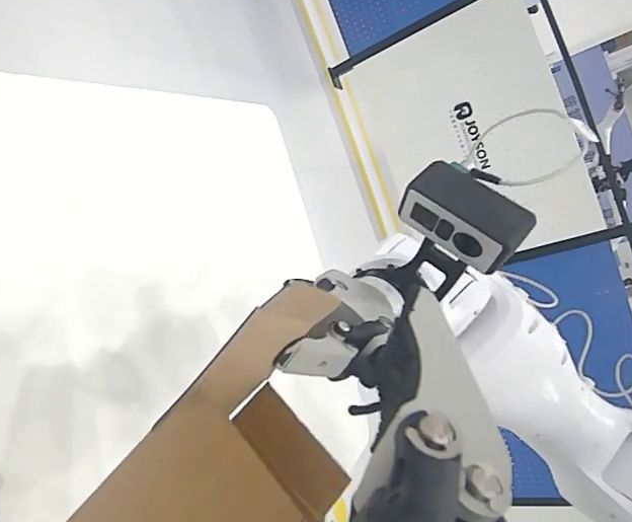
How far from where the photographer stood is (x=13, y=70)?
1069 millimetres

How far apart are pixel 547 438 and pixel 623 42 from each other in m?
4.91

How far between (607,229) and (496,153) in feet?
2.19

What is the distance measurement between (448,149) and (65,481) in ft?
10.23

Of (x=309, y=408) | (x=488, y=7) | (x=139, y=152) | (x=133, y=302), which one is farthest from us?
(x=488, y=7)

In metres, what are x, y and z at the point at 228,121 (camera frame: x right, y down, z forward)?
(-0.122, -0.201, 0.695)

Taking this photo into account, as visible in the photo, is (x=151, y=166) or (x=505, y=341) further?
(x=151, y=166)

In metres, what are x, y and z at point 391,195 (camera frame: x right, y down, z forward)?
(0.463, -0.420, 3.375)

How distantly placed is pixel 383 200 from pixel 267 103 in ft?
4.05

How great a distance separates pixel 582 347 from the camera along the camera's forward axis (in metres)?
3.11

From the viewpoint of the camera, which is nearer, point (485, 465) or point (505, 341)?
point (485, 465)

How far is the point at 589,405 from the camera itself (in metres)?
0.47

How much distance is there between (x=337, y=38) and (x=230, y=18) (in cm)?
122.0

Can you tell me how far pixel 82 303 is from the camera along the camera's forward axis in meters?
0.38

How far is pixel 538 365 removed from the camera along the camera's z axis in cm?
45.6

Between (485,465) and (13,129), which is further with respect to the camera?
(13,129)

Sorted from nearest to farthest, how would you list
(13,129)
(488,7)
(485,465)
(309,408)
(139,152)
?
1. (485,465)
2. (13,129)
3. (139,152)
4. (309,408)
5. (488,7)

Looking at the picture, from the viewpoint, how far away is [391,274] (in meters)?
0.40

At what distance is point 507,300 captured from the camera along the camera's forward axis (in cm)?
46.9

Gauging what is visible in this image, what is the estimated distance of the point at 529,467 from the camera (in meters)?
3.34

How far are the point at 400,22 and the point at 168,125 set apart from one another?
2.96 metres

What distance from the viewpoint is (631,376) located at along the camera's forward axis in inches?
120.53

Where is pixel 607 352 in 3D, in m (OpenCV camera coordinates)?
(1.539, 0.495, 3.083)
